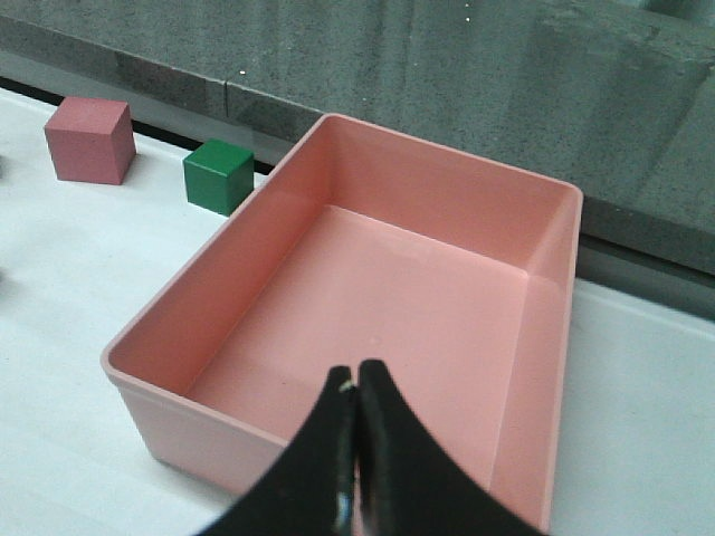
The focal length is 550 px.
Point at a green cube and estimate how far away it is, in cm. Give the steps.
Position in the image: (219, 168)
Opposite edges: (207, 208), (228, 143)
Span in the image = √((228 - 207)² + (208 - 143)²) = 68 px
True span ≈ 6.6 cm
Distance from the camera = focal length · true span / span in the image = 550 · 6.6 / 68 = 53.4 cm
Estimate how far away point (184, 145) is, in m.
0.61
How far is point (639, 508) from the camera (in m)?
0.37
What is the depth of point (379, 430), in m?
0.09
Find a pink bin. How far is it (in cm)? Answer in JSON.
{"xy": [413, 254], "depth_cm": 52.4}
